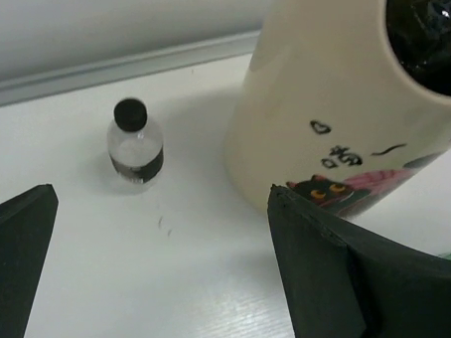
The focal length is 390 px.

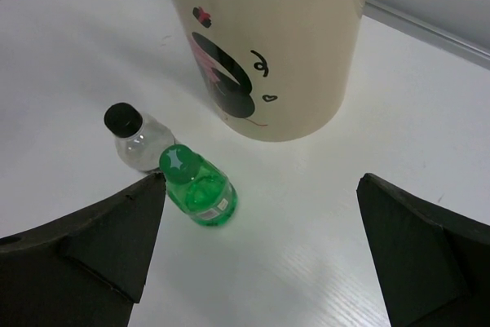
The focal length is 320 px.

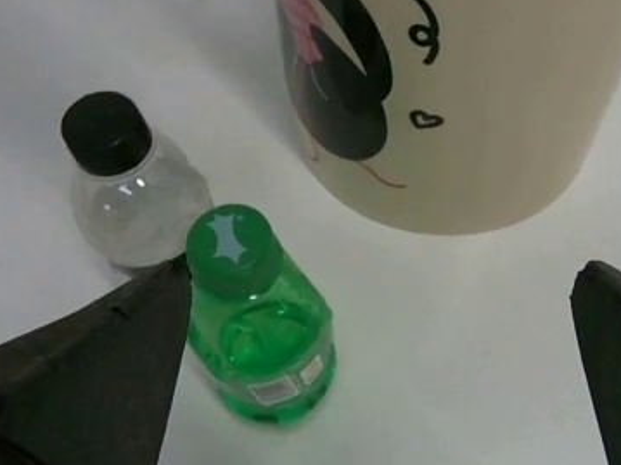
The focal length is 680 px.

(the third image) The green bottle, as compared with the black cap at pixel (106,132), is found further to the right in the image.
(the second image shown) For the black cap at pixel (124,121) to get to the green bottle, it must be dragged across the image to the right.
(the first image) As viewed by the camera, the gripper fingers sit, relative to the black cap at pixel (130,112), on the right.
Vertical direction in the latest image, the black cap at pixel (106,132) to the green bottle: down.
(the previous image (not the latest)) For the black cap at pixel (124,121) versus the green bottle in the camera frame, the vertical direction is up.
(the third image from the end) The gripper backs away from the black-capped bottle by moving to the right.
